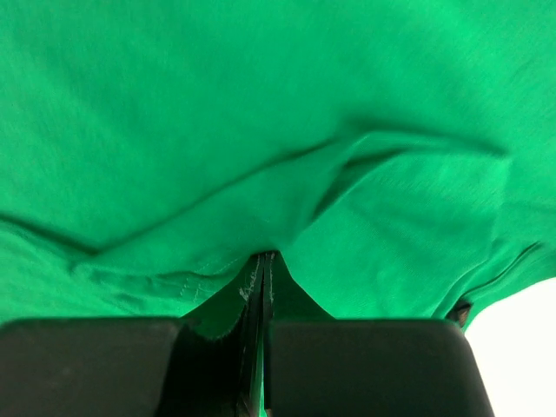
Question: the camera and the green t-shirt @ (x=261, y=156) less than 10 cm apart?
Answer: Nope

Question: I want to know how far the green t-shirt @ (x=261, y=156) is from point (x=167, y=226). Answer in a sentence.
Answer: Taking depth into account, the green t-shirt @ (x=261, y=156) and point (x=167, y=226) are 4.9 cm apart.

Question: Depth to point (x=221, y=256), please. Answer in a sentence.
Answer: Point (x=221, y=256) sits 15.2 cm from the camera.

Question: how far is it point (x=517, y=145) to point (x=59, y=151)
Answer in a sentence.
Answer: Measured point to point, point (x=517, y=145) and point (x=59, y=151) are 18.3 cm apart.

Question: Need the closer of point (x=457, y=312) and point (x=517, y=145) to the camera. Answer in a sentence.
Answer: In the comparison between point (x=457, y=312) and point (x=517, y=145), the closer to the camera is point (x=517, y=145).

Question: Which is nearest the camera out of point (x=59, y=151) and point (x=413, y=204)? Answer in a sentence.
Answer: In this photo, of point (x=59, y=151) and point (x=413, y=204), the one closer to the camera is point (x=59, y=151).

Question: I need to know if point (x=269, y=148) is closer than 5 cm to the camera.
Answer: Nope

